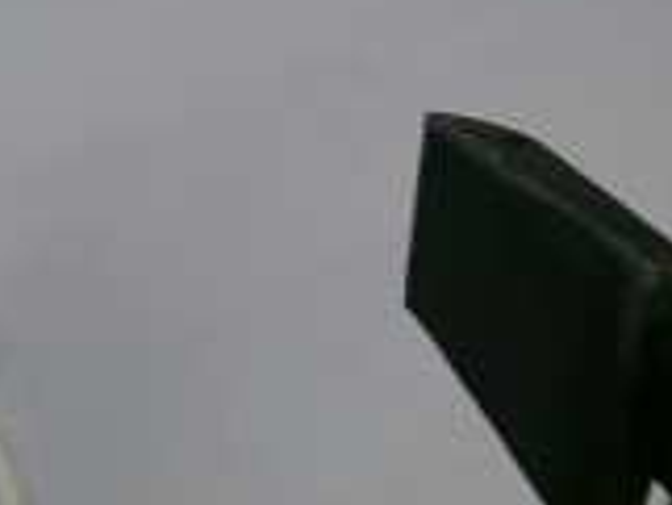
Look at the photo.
<question>Determine whether the surface at (98, 390) is positioned farther from the camera than the surface at (331, 127). Write 1 for yes and 0 for no.</question>
<answer>0</answer>
<question>Determine whether the surface at (632, 361) is positioned farther from the camera than the surface at (369, 22). Write 1 for yes and 0 for no.</question>
<answer>0</answer>
<question>Determine whether the surface at (432, 202) is positioned farther from the camera than the surface at (336, 223). Write 1 for yes and 0 for no.</question>
<answer>0</answer>
